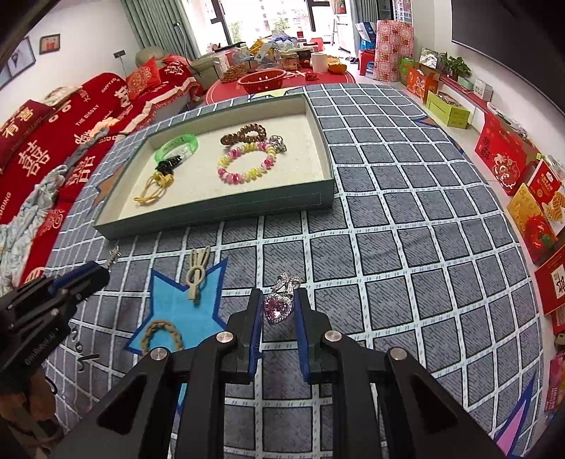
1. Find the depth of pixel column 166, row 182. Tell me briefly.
It's roughly 254 mm from the lens.
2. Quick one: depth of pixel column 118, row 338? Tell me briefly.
Close to 160 mm.
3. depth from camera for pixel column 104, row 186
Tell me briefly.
333 mm, roughly.
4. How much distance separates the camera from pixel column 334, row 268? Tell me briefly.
It's roughly 165 mm from the lens.
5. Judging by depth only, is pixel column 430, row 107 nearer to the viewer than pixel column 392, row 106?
No.
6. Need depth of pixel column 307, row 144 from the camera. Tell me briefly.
Its depth is about 254 mm.
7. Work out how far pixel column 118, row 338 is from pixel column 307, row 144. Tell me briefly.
Just about 313 mm.
